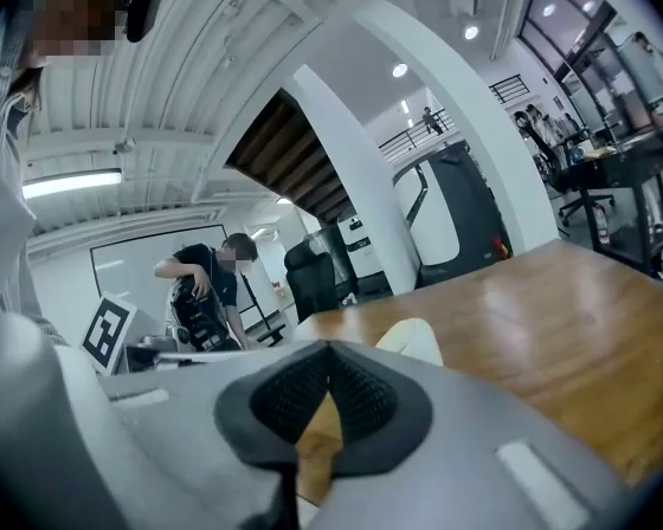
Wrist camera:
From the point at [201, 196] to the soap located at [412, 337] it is 314 centimeters.
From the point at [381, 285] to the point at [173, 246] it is 209 centimeters.
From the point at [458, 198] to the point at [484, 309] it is 110 centimeters.
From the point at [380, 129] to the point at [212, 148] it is 606 centimeters.
